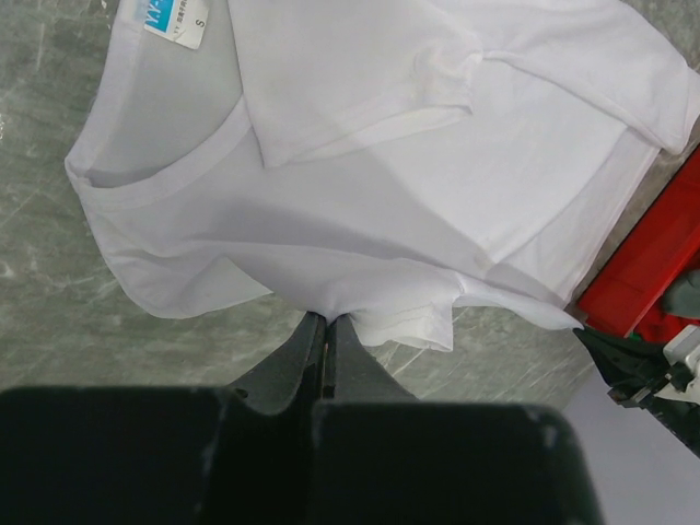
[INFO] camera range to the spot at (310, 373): 8.8 cm.
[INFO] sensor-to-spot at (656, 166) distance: 52.6 cm.
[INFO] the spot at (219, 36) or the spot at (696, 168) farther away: The spot at (696, 168).
